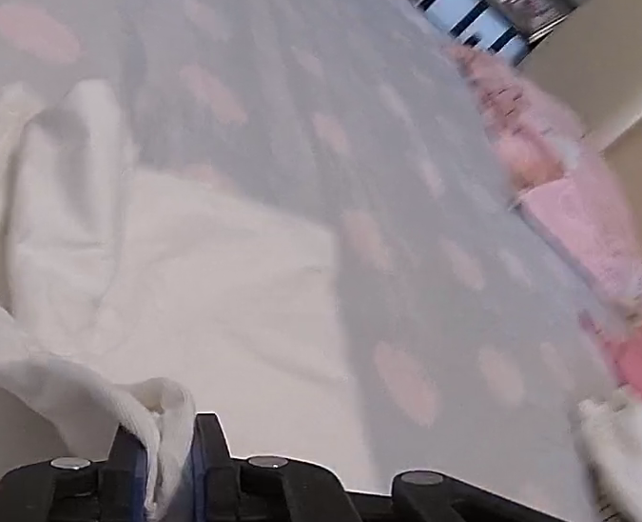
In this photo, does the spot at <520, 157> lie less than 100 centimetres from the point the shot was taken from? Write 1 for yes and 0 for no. 0
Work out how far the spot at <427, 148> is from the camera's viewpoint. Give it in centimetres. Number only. 92.0
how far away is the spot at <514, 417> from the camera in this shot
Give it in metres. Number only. 0.614
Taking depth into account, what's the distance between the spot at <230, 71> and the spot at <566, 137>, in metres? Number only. 0.932
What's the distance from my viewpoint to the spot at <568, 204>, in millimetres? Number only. 1156
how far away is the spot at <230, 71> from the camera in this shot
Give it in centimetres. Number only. 63.6
